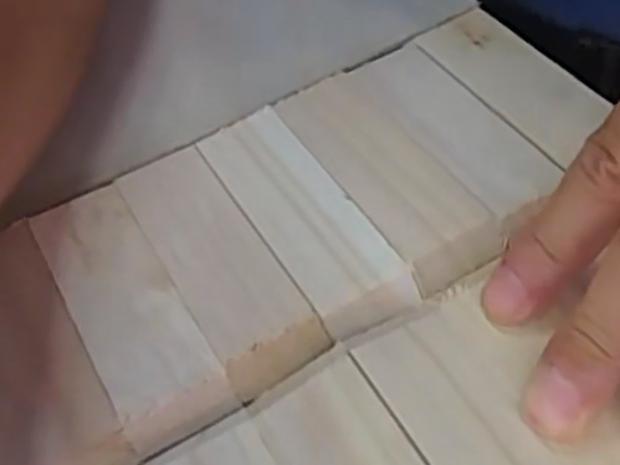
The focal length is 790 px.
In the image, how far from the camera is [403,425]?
0.192m

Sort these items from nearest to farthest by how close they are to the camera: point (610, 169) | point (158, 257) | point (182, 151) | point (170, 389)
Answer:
point (610, 169), point (170, 389), point (158, 257), point (182, 151)

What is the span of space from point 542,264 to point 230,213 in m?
0.097

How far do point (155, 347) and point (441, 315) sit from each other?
0.261ft

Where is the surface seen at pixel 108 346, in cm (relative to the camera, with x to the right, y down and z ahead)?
(-5.6, 3.2, 21.9)

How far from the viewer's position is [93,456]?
7.95 inches

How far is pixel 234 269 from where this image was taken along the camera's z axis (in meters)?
0.233

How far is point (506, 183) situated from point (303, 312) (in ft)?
0.248

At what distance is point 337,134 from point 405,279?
6.3cm

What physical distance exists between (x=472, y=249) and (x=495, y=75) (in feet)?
0.250

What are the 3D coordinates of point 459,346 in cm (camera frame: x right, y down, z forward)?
(4.0, 3.0, 20.9)

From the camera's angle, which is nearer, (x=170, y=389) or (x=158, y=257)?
(x=170, y=389)

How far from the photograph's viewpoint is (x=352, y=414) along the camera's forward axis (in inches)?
7.74

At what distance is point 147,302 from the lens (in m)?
0.228

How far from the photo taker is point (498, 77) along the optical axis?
0.894 feet

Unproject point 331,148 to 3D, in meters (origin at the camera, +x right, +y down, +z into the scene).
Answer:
(0.007, -0.028, 0.260)

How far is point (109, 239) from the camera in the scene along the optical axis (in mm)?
244

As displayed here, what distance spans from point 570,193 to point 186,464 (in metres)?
0.118

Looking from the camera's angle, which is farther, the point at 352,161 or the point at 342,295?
the point at 352,161

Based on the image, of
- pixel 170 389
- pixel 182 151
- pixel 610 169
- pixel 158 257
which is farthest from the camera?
pixel 182 151

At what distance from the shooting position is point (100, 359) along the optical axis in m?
0.216

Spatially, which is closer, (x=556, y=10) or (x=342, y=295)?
(x=342, y=295)

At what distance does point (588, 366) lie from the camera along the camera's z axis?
18.5 cm
